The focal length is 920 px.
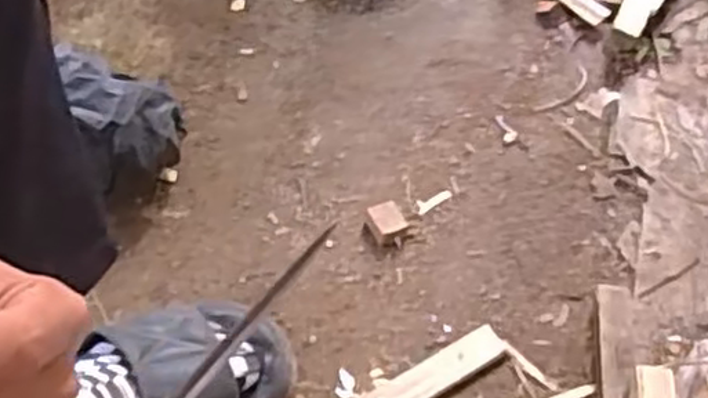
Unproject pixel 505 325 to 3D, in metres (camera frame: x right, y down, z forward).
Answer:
(0.137, 0.113, 0.858)

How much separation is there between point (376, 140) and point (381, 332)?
227 mm

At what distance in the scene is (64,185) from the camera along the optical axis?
1.820 feet

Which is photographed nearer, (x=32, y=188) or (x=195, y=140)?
(x=32, y=188)

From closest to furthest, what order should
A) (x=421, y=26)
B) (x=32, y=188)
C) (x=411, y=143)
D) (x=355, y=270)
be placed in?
(x=32, y=188), (x=355, y=270), (x=411, y=143), (x=421, y=26)

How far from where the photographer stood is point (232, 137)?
0.979m

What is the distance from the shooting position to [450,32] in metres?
1.082

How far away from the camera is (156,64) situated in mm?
1024

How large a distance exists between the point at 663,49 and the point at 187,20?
22.09 inches

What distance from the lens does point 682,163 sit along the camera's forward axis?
0.981 m

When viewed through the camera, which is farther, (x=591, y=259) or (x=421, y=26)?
(x=421, y=26)

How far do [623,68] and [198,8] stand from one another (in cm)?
50.2

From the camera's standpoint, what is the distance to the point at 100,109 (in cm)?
80.1

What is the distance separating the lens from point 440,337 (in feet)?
2.784

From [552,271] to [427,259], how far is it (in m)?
0.120

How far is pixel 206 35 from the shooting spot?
1.046 metres

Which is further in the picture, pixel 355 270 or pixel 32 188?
pixel 355 270

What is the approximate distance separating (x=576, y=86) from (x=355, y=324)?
39.7cm

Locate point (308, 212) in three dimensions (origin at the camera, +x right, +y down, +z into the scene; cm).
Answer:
(-4.7, 1.1, 91.5)

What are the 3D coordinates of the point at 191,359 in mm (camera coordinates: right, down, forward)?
(-133, 128, 752)

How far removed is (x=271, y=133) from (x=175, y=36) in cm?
17.3

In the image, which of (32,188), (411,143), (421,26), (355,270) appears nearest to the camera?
(32,188)

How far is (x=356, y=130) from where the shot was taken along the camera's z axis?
39.05 inches
